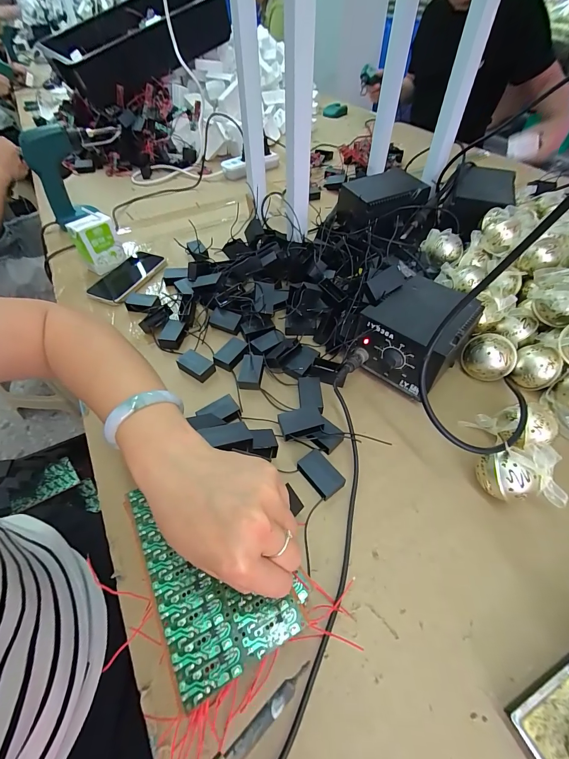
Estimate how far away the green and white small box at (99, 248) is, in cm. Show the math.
Edge pixels: (84, 216), (113, 269)
Real size ≈ 11.0 cm
Size in pixels = sqrt((113 - 84)^2 + (269 - 216)^2) = 60 px
Focal length ≈ 320 px
Distance from the camera = focal length * real size / size in pixels = 320 * 11.0 / 60 = 58.7 cm
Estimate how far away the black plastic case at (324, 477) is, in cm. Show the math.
Edge pixels: (305, 455), (336, 492)
Real size ≈ 5.3 cm
Size in pixels = sqrt((336 - 305)^2 + (492 - 455)^2) = 48 px
Distance from the camera = focal length * real size / size in pixels = 320 * 5.3 / 48 = 35.3 cm
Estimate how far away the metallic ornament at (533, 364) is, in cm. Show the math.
Edge pixels: (510, 373), (562, 373)
Real size ≈ 6.6 cm
Size in pixels = 562 - 510 = 52 px
Distance from the camera = focal length * real size / size in pixels = 320 * 6.6 / 52 = 40.6 cm
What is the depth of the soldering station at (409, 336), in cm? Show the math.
Edge pixels: (440, 284), (382, 379)
Real size ≈ 14.8 cm
Size in pixels = sqrt((440 - 382)^2 + (379 - 284)^2) = 111 px
Distance from the camera = focal length * real size / size in pixels = 320 * 14.8 / 111 = 42.7 cm
